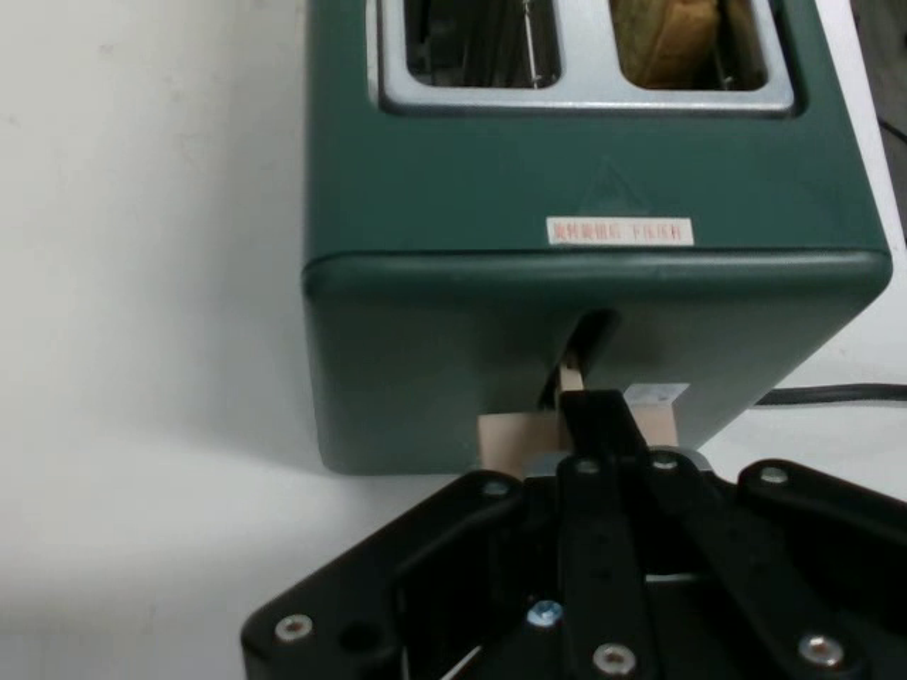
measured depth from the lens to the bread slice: 21.7 centimeters
